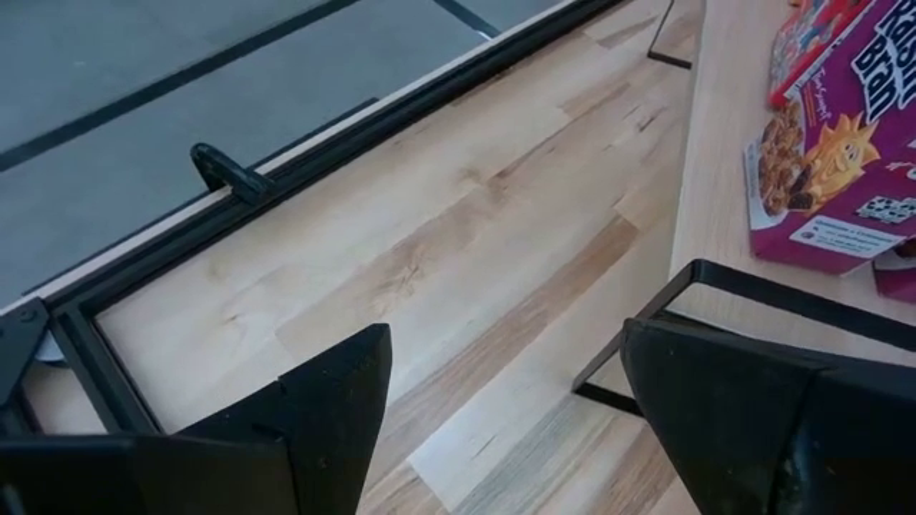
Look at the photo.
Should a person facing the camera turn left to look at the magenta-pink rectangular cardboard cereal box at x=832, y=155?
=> yes
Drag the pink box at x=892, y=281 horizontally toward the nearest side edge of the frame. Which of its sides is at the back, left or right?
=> left
